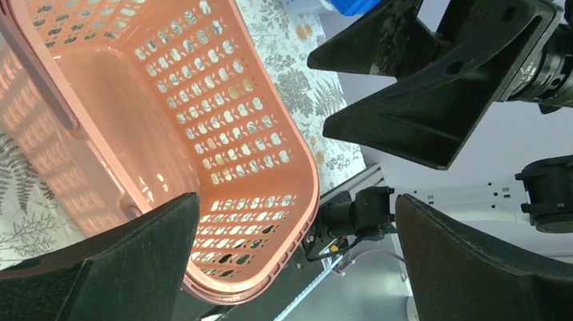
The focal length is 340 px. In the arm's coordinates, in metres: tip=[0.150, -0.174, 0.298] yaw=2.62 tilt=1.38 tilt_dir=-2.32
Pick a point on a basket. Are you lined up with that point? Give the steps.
Basket: at (140, 110)
Going straight down, the gripper lands at: (61, 251)
Offset right in the picture ≈ 0.043 m
Offset up in the picture ≈ 0.172 m
Picture right, in the arm's axes = (cos(yaw), sin(yaw)) = (cos(2.62), sin(2.62)) = (-0.867, 0.498)
Picture up, in the arm's axes = (-sin(yaw), cos(yaw)) = (-0.498, -0.867)
Move = offset right × picture right + offset up × picture up = 0.043 × (-0.867, 0.498) + 0.172 × (-0.498, -0.867) = (-0.123, -0.128) m
Goal = tip + move = (0.150, -0.174) + (-0.123, -0.128) = (0.027, -0.302) m
Distance to move = √((-0.123)² + (-0.128)²) = 0.178 m
Lined up (within 0.02 m)? 0.178 ≥ 0.02, so no
